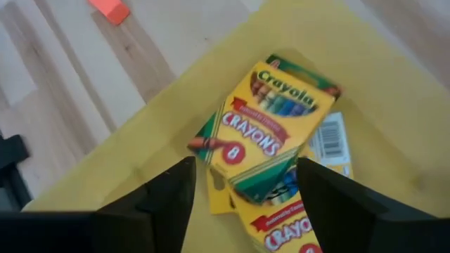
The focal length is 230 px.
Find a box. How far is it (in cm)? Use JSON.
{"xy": [250, 140], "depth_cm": 16.8}
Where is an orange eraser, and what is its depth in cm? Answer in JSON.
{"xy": [117, 14], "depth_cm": 23.0}
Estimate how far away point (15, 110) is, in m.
0.23
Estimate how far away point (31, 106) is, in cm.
23.2
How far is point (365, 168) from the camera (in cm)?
18.7
